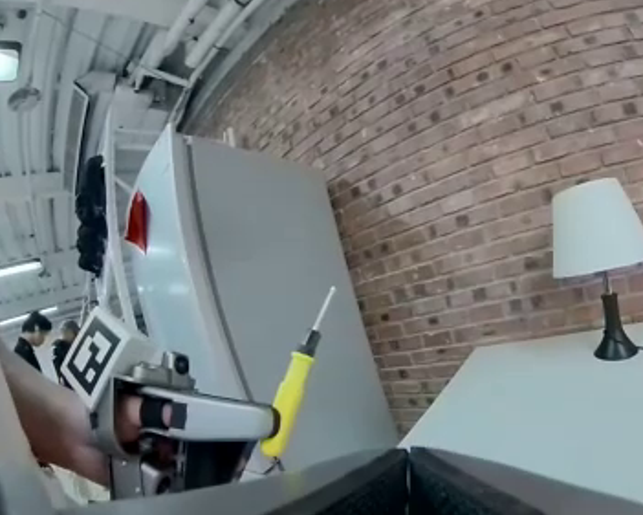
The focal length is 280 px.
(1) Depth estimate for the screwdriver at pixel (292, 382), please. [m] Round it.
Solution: around 0.20 m
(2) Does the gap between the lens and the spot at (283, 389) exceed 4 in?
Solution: yes
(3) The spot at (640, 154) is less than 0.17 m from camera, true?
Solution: no
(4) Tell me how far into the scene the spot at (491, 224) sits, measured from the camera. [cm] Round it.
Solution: around 72 cm
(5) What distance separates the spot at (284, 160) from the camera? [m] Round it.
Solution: around 0.96 m
